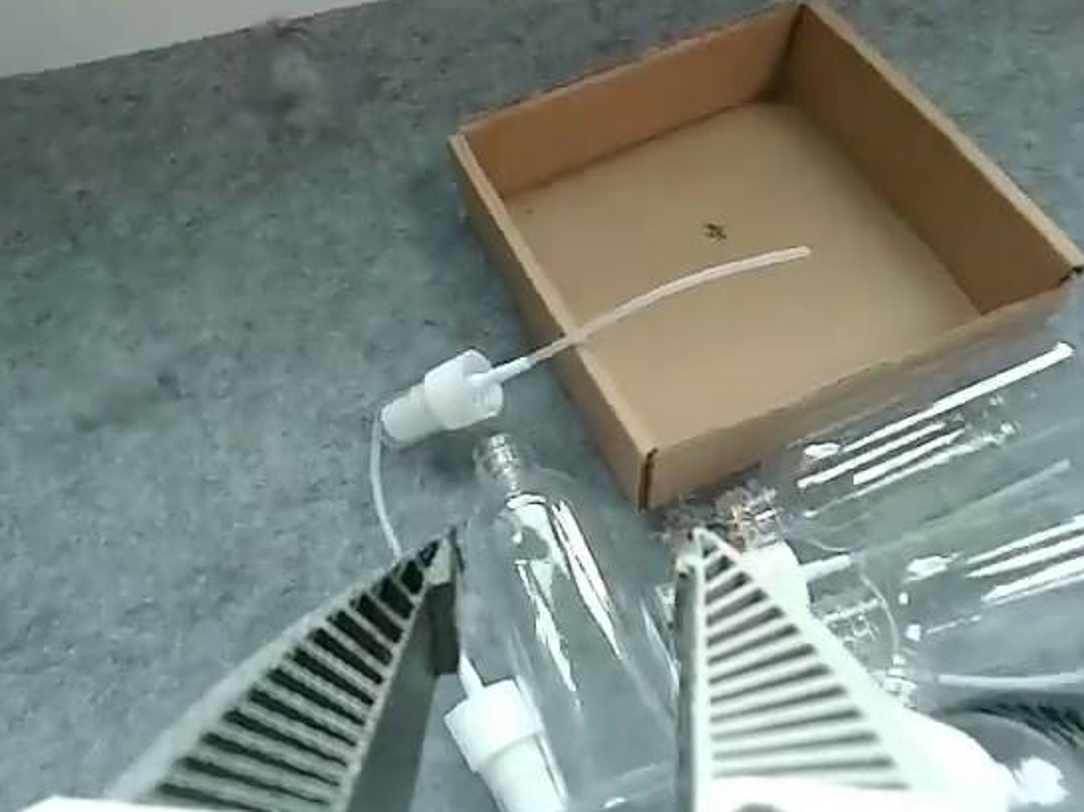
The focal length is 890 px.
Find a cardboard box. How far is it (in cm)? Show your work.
Pixel: (548, 324)
Opposite edges: (529, 334), (952, 123)
Size in pixels = √((952 − 529)² + (334 − 123)²) = 473 px
Actual size ≈ 15.8 cm
Distance = focal length × actual size / size in pixels = 890 × 15.8 / 473 = 29.7 cm
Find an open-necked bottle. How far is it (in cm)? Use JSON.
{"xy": [548, 588], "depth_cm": 28.1}
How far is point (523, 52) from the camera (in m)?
0.40
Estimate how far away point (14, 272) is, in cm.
36.6
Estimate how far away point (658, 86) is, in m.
0.34
